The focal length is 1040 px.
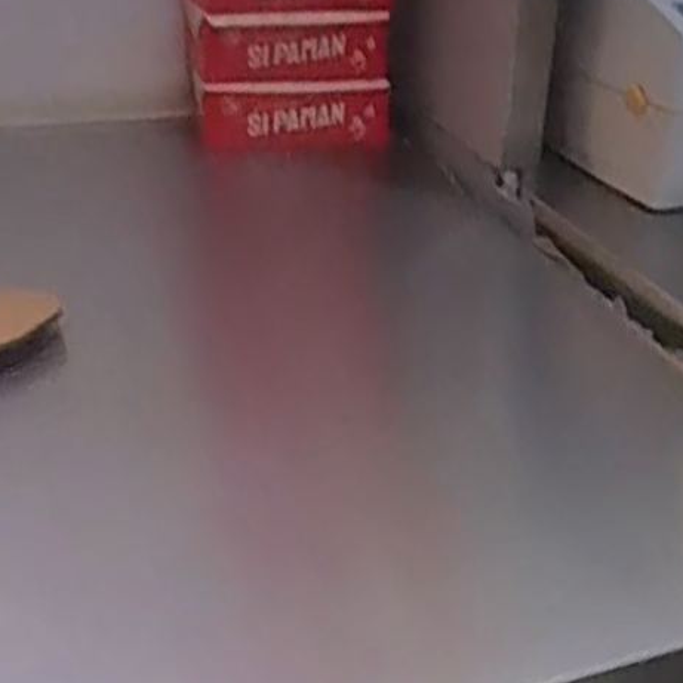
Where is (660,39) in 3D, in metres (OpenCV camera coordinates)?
(0.227, -0.215, 0.732)

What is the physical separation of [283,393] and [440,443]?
0.768 feet

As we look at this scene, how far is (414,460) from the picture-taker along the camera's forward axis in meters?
1.155

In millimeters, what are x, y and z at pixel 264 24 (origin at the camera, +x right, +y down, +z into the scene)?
(-61, -252, 832)

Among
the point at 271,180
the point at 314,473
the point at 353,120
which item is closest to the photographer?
the point at 353,120

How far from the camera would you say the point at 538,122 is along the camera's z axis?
2.680ft

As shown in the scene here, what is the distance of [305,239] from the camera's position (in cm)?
112.7

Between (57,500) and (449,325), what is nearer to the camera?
(449,325)

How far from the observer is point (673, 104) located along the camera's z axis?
2.433 feet

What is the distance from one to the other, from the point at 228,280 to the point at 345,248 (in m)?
0.147

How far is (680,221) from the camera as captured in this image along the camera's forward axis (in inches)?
31.35

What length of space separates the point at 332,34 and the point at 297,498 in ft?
1.955

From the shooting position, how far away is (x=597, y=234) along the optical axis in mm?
808

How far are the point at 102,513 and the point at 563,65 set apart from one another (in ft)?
2.716

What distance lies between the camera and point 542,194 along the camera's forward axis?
2.701 feet

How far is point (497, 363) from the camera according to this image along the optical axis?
1.007 m

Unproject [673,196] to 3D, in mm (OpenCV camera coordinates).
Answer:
(252, -110, 781)

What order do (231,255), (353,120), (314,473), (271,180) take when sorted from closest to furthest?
(353,120) < (271,180) < (231,255) < (314,473)

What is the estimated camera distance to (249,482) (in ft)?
4.244

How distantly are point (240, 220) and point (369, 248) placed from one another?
0.140 metres

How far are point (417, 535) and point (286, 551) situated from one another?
0.624 ft

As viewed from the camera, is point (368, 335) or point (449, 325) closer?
point (449, 325)
